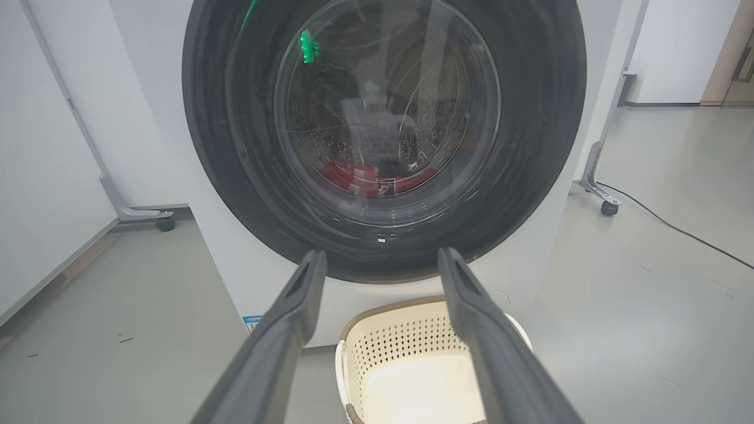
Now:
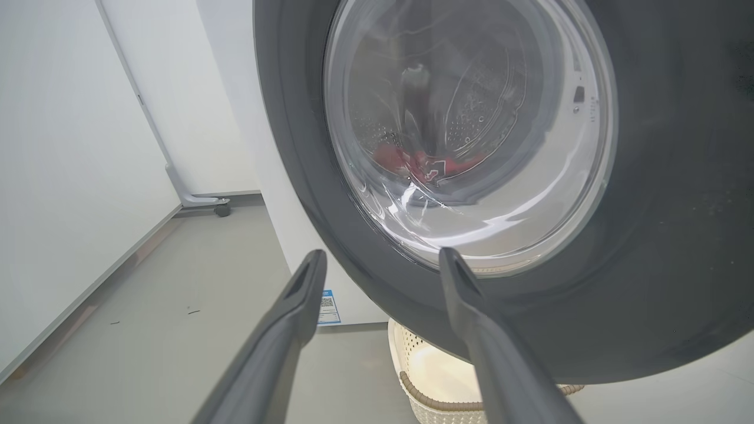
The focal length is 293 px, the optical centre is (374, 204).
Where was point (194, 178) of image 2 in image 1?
[133, 188]
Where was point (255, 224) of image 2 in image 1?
[196, 240]
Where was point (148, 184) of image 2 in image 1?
[77, 196]
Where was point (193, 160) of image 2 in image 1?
[131, 169]
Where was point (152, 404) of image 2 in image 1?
out of view
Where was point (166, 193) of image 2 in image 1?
[102, 205]
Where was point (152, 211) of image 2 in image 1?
[83, 225]
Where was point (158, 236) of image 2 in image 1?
[91, 253]
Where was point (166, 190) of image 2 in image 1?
[101, 202]
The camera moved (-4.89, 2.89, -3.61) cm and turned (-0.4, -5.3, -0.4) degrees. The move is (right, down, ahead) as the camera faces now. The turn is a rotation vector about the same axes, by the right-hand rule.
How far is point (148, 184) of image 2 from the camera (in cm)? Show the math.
Match in image 1: (77, 196)
Lens distortion: too large to triangulate
Depth by eye: about 90.8 cm
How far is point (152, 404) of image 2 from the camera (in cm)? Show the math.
Match in image 1: out of view, so can't triangulate
Depth by eye: about 48.5 cm
